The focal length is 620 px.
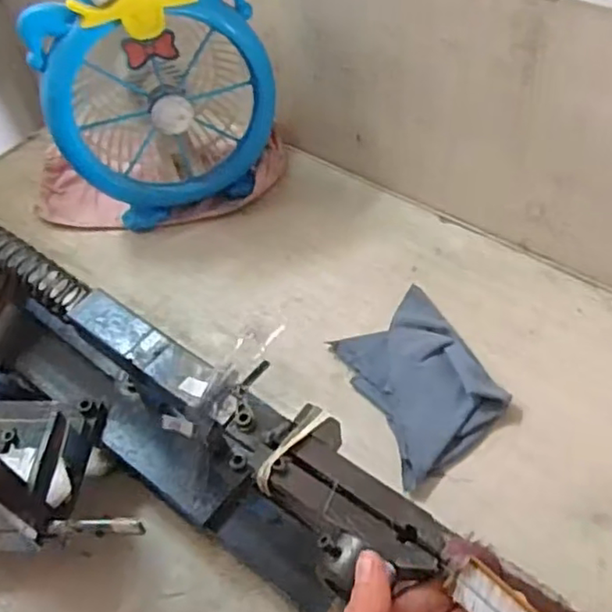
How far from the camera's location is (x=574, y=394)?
552 millimetres

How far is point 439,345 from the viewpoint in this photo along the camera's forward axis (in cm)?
56.3

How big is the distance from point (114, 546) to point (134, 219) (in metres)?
0.358

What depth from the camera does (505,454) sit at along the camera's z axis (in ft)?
1.722

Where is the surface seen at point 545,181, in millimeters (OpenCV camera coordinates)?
(230, -120, 580)

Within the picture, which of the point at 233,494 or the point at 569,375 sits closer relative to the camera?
the point at 233,494

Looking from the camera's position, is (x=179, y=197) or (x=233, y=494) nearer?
(x=233, y=494)

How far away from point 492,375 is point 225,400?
28.4 centimetres

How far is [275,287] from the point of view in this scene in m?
0.654

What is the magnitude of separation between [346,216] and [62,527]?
42.7cm

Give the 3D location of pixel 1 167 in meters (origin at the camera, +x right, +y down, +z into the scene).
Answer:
(-0.393, -0.180, 0.823)

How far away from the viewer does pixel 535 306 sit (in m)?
0.614

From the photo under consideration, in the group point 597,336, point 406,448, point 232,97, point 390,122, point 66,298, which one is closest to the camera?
point 66,298

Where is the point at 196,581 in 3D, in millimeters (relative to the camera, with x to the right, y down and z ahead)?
(-82, 207, 489)

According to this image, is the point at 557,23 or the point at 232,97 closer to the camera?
the point at 557,23

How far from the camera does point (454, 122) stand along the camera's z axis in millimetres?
619

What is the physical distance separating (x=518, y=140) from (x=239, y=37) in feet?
0.982

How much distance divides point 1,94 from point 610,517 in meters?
1.224

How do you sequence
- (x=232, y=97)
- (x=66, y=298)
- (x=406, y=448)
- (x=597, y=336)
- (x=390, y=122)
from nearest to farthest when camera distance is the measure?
(x=66, y=298) → (x=406, y=448) → (x=597, y=336) → (x=390, y=122) → (x=232, y=97)

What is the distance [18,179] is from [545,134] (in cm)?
61.6

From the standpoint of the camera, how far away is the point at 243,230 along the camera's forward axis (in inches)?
27.89

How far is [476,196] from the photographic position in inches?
25.24

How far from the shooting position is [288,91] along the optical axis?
73.0 centimetres
